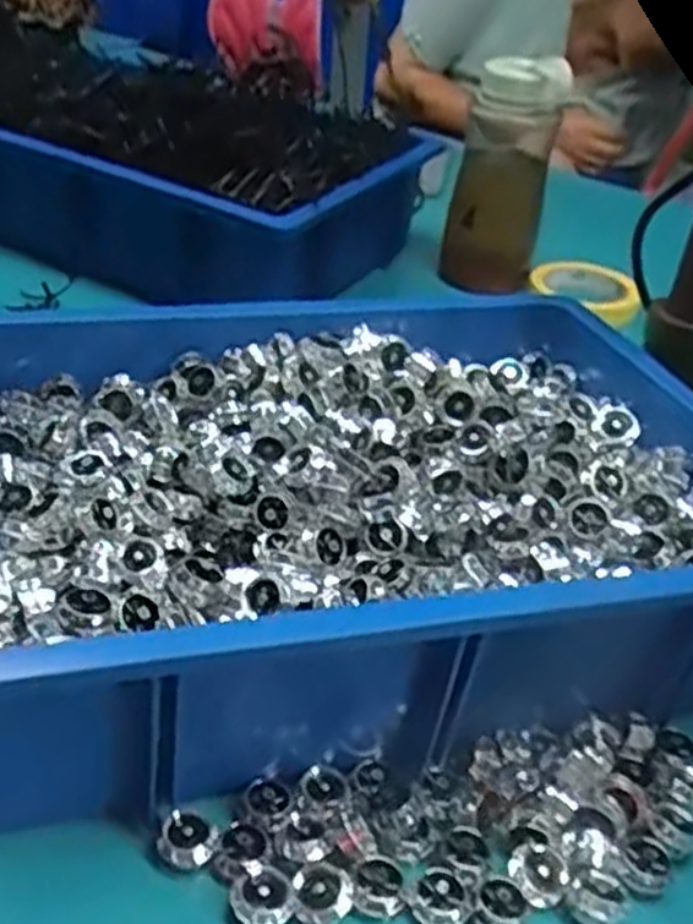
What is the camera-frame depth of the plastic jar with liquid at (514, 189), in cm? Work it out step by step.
Edges: (532, 57), (476, 292)
True size across the line of sight ≈ 22.8 cm
Size in pixels = √((532 − 476)² + (292 − 57)²) = 242 px
Focal length ≈ 940 px
Distance from the camera = focal length × true size / size in pixels = 940 × 22.8 / 242 = 88.6 cm
